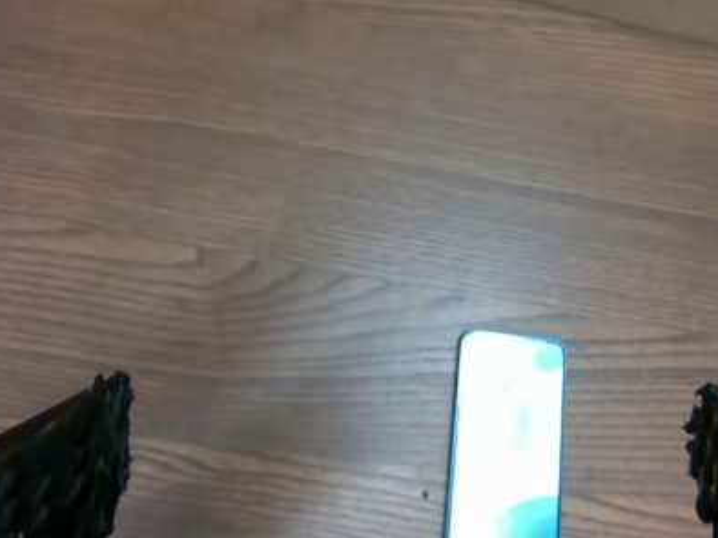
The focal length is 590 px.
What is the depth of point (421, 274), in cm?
42.1
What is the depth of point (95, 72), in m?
0.421
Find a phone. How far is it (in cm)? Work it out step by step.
Position in the image: (511, 367)
Edges: (454, 433), (561, 437)
Span in pixels = sqrt((561 - 454)**2 + (437 - 433)**2) = 107 px
Real span ~ 7.3 cm
Depth = focal length * real span / span in pixels = 590 * 7.3 / 107 = 40.3 cm
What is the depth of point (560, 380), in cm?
40.6
